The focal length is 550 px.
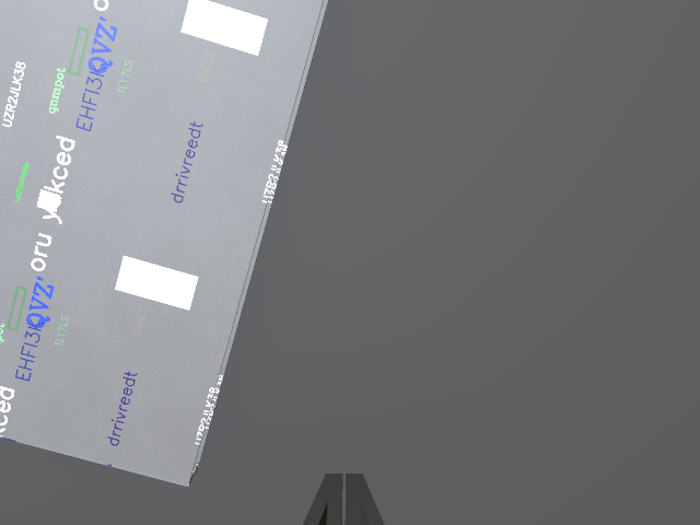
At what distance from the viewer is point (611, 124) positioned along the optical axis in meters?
0.133

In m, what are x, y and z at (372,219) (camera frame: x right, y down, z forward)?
(0.005, -0.011, 0.134)

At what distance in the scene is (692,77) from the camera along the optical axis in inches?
5.23

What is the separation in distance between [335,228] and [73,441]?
0.259 feet

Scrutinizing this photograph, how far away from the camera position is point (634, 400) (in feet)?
0.462

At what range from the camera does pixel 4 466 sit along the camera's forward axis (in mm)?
138

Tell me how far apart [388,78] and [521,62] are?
1.26 inches

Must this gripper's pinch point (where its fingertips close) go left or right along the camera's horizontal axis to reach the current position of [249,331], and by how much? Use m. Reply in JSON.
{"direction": "left", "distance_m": 0.023}

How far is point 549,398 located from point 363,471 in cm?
5.1

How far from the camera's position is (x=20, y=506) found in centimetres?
14.0

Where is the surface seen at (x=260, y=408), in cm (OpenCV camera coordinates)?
(-2.3, 3.7, 13.8)

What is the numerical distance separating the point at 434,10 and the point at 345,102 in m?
0.030

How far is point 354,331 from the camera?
0.137 metres

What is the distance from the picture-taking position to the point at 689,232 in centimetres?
13.7

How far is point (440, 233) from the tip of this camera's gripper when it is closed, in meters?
0.070

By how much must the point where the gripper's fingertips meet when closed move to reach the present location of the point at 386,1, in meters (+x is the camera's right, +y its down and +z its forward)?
(0.010, -0.120, -0.004)

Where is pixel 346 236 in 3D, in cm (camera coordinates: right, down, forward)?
(-0.1, -0.6, 13.5)

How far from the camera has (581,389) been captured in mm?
140

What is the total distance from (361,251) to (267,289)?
25mm

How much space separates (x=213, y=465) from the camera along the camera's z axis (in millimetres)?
140

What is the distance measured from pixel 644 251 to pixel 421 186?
0.192ft
